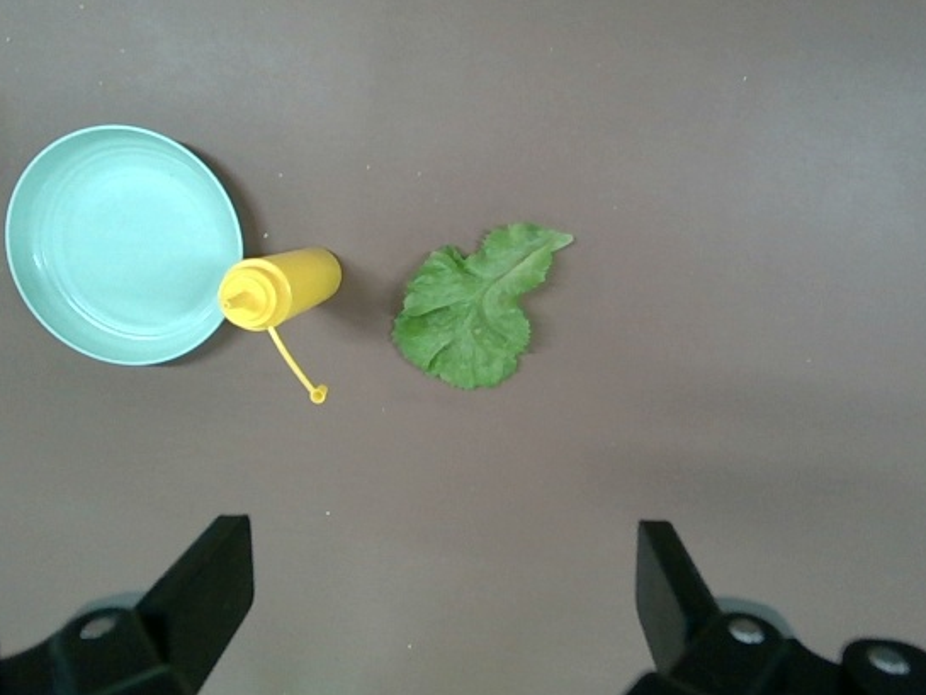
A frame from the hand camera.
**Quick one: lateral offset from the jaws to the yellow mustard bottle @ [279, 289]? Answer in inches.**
left 4.9 inches

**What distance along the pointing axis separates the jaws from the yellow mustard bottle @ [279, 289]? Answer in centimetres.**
26.6 centimetres

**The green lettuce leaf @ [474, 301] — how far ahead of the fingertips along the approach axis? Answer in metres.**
0.391 metres

